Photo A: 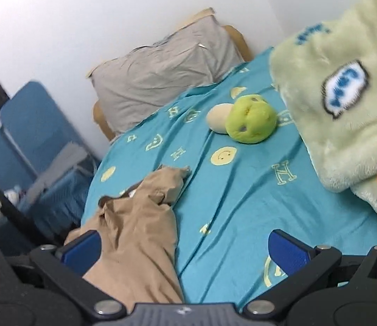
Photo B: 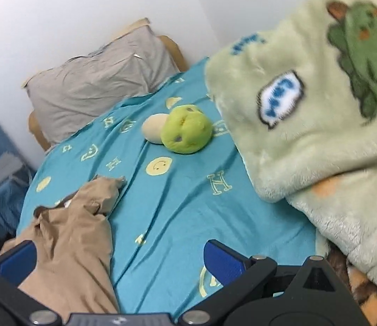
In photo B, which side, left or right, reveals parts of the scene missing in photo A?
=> right
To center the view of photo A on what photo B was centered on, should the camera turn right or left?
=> right
